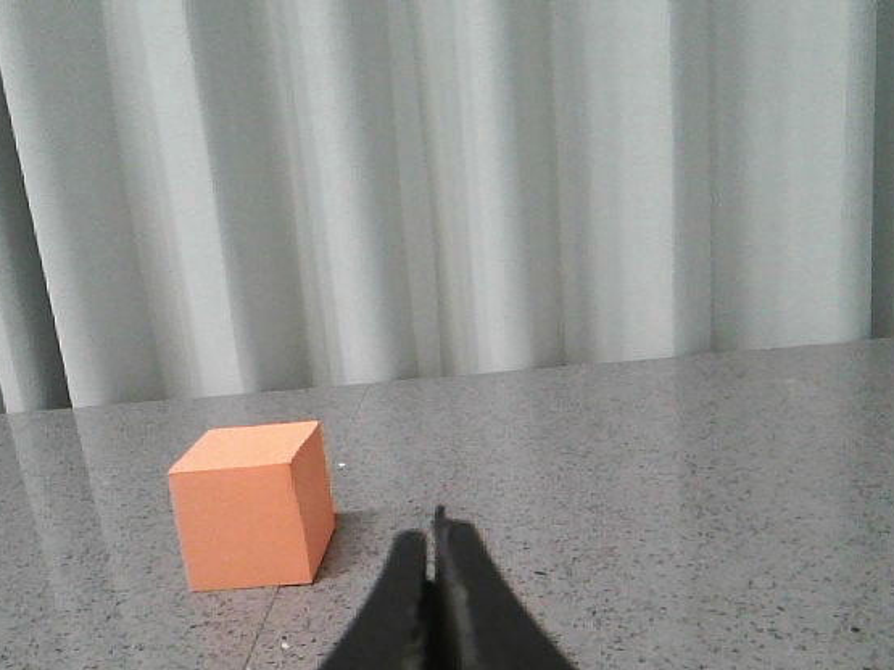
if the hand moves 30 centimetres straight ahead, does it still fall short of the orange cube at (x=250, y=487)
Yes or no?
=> No.
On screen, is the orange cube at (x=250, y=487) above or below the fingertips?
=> Above.
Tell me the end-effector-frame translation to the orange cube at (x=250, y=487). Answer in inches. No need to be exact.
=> Left: 3 inches, then down: 4 inches, then forward: 9 inches.
